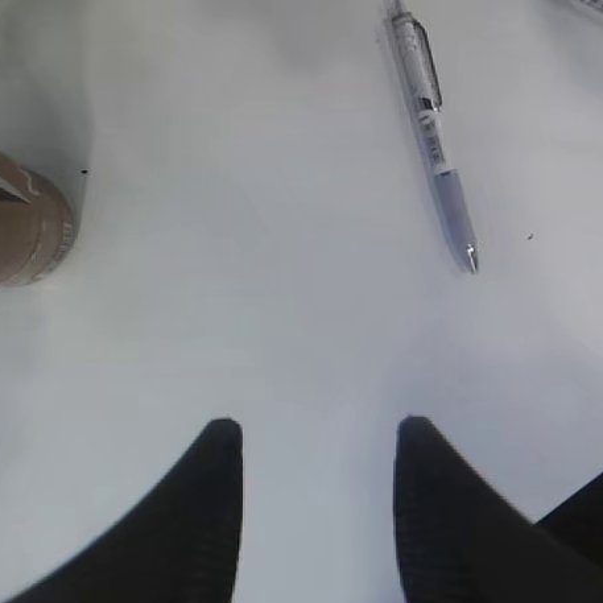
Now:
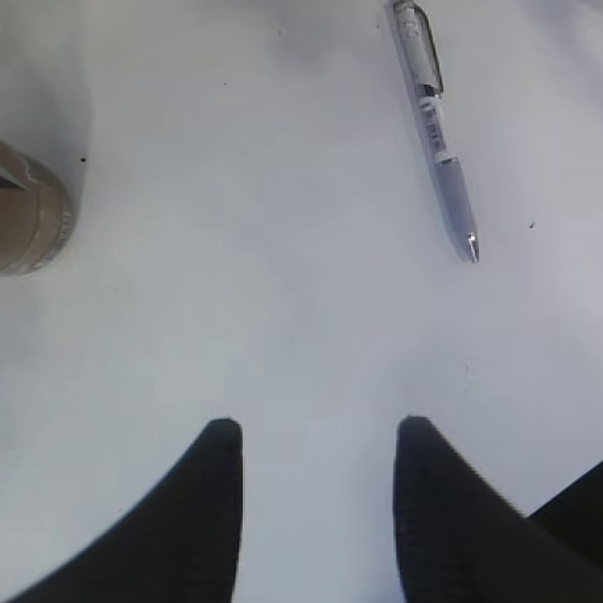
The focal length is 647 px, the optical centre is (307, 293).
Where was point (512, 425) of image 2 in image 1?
[512, 436]
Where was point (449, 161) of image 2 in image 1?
[448, 173]
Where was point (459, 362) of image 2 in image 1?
[459, 372]
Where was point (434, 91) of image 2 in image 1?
[433, 104]
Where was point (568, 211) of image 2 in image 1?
[566, 223]
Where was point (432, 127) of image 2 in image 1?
[430, 139]
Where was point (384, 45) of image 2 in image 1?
[383, 58]
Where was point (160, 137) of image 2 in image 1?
[161, 150]
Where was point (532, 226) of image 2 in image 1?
[530, 238]
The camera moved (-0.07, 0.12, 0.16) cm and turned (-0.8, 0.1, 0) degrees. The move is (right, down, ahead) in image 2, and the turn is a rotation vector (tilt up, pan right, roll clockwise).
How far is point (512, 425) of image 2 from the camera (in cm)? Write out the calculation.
In image 1: (512, 436)
Lens distortion: small
Without the rotation = (512, 436) rotated by (0.8, -0.1, 0) degrees = (510, 426)
Parallax in x = 510 - 512 = -2 px, too small to triangulate
Depth by eye ≈ 35.4 cm
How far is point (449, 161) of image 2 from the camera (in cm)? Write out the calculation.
In image 1: (448, 173)
Lens distortion: small
Without the rotation = (448, 173) rotated by (0.8, -0.1, 0) degrees = (447, 164)
Parallax in y = 164 - 161 = 3 px, too small to triangulate
Depth by eye ≈ 33.6 cm
